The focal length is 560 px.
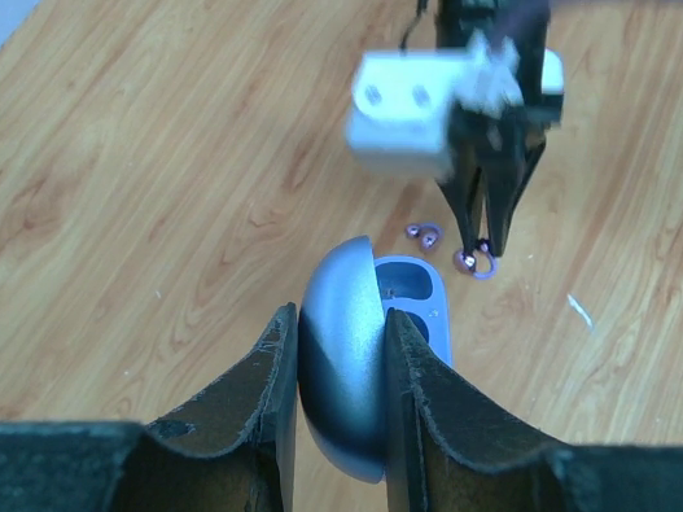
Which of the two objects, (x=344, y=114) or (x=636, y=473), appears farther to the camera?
(x=344, y=114)

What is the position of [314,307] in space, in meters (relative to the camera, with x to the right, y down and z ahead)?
(-0.007, 0.012, 0.136)

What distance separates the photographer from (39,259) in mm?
473

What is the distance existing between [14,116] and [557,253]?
1.639 feet

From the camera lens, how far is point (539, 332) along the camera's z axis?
40.8cm

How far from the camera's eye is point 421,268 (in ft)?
0.538

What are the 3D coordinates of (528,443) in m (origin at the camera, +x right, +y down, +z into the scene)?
(0.023, 0.023, 0.068)

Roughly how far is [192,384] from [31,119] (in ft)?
0.990

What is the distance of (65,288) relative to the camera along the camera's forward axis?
461 millimetres

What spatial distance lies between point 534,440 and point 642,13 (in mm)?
544

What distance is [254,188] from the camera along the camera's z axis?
0.474 m

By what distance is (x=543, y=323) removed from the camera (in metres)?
0.410

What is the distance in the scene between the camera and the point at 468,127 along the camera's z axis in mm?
213

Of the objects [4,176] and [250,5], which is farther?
[250,5]

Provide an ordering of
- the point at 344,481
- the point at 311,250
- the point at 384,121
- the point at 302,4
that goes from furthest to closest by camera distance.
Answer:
the point at 302,4 > the point at 311,250 > the point at 344,481 > the point at 384,121

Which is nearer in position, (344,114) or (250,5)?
(344,114)

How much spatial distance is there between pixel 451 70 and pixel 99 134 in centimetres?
39.5

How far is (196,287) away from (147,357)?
65mm

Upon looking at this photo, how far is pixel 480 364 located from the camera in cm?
40.5

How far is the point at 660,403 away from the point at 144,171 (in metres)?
0.444

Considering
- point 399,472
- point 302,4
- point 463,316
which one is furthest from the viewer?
point 302,4

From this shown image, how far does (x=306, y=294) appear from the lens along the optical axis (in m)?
0.141

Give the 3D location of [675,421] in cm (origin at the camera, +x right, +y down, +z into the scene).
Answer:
(22.9, 11.4, 37.7)
